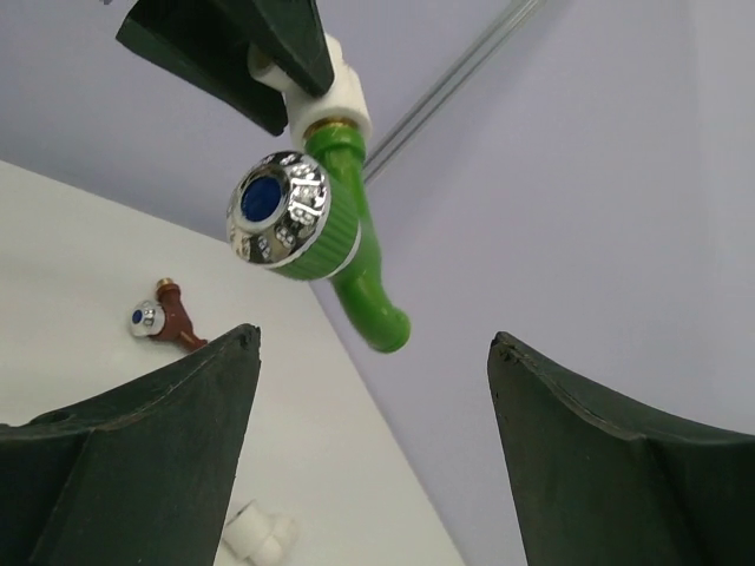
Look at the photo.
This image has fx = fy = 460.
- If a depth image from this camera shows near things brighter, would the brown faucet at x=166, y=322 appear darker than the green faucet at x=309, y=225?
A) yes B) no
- A
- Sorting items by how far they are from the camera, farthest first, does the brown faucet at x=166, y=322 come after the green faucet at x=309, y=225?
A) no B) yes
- A
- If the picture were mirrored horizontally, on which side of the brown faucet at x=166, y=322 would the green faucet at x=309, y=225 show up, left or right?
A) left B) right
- A
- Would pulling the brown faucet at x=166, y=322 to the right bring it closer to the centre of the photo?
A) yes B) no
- A
